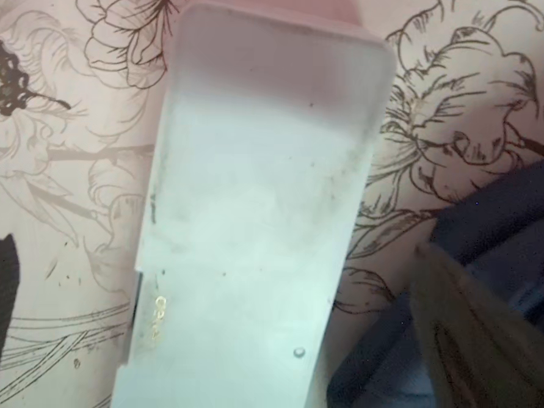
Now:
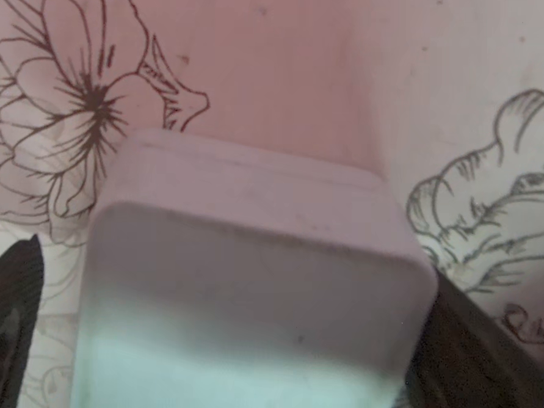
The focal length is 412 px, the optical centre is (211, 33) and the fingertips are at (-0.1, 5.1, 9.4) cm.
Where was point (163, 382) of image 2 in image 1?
[220, 134]
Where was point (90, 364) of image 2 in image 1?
[169, 128]
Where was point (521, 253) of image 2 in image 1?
[461, 89]
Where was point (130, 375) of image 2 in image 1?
[196, 133]
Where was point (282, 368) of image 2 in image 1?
[299, 125]
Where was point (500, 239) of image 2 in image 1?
[446, 78]
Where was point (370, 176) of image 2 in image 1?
[355, 25]
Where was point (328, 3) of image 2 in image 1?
out of view
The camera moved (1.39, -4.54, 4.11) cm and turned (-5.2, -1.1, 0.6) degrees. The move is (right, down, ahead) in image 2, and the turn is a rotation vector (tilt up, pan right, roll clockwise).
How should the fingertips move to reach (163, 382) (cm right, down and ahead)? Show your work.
Same point in image 1: (220, 134)
Lens distortion: small
Without the rotation = (220, 134) rotated by (5.2, 1.1, -0.6) degrees = (229, 95)
Disparity in y = 95 - 382 = -287 px
Pixels from centre = 95 - 33 = 62 px
Depth = (focal length × move down - pixels from centre × move ahead) / disparity = (412 × (-4.54) - 62 × 4.11) / (-287) = (-1870.48 - 254.82) / (-287) = -2125.3 / (-287) = 7.4 cm
Right of the camera ≈ -0.8 cm
Down from the camera ≈ 5.9 cm
From the fingertips = (right, down, depth) - fingertips = (-0.8, 5.9, 7.4) - (-0.1, 5.1, 9.4) = (-0.7, 0.8, -2.0) cm
Would closing now pinch that exact spot? yes
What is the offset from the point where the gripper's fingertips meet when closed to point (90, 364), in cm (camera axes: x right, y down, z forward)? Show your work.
Same point in image 1: (169, 128)
Lens distortion: small
Without the rotation = (169, 128) rotated by (5.2, 1.1, -0.6) degrees = (178, 90)
Disparity in y = 90 - 364 = -274 px
Pixels from centre = 90 - 33 = 57 px
Depth = (focal length × move down - pixels from centre × move ahead) / disparity = (412 × (-4.54) - 57 × 4.11) / (-274) = (-1870.48 - 234.27) / (-274) = -2104.75 / (-274) = 7.7 cm
Right of the camera ≈ -2.2 cm
Down from the camera ≈ 5.8 cm
From the fingertips = (right, down, depth) - fingertips = (-2.2, 5.8, 7.7) - (-0.1, 5.1, 9.4) = (-2.1, 0.7, -1.7) cm
Would closing now pinch that exact spot? maybe
